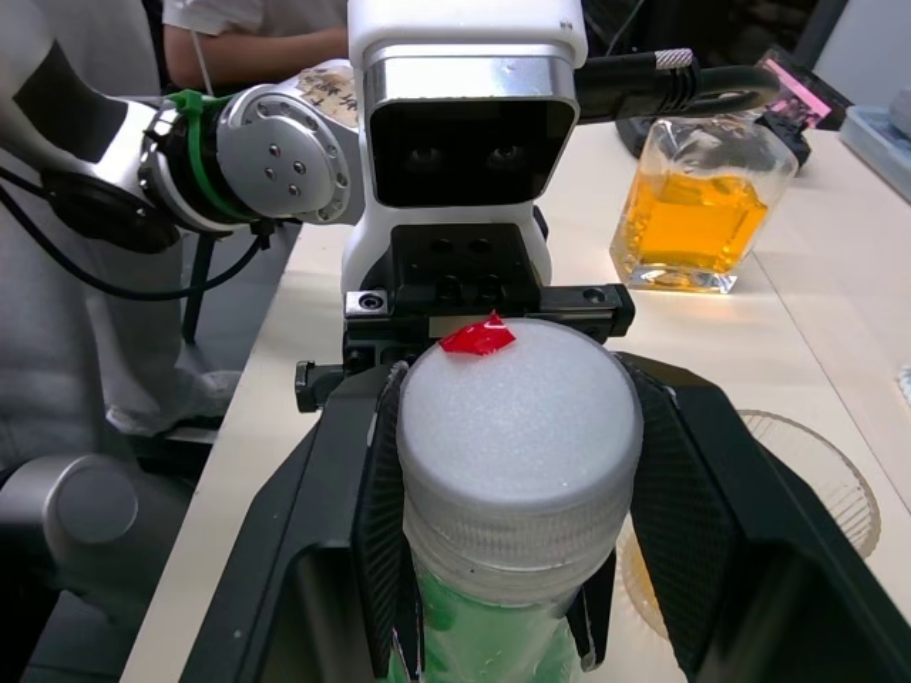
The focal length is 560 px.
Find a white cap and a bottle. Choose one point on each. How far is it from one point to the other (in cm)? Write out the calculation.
White cap: pixel (520, 440), depth ≈ 8.0 cm
Bottle: pixel (713, 177), depth ≈ 37.8 cm
Gap across the image ≈ 20.9 cm
Depth gap = 37.8 - 8.0 = 29.8 cm
Straight-line distance = √(gap across the image² + depth gap²) = √(20.9² + 29.8²) = 36.4 cm
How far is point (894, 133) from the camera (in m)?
0.651
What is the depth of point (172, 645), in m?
0.233
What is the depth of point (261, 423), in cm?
31.6
